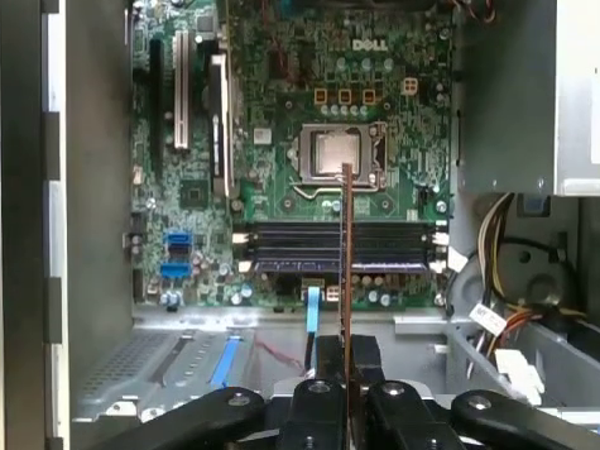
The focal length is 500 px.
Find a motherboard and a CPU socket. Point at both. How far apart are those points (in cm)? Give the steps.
Motherboard: pixel (258, 96), depth ≈ 38.2 cm
CPU socket: pixel (325, 147), depth ≈ 37.9 cm
Offset across the image ≈ 6.4 cm
Depth offset = 38.2 - 37.9 = 0.3 cm
Total distance = √(offset across the image² + depth offset²) = √(6.4² + 0.3²) = 6.4 cm
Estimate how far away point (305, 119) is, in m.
0.38
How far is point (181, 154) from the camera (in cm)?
38.2
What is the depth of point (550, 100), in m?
0.25
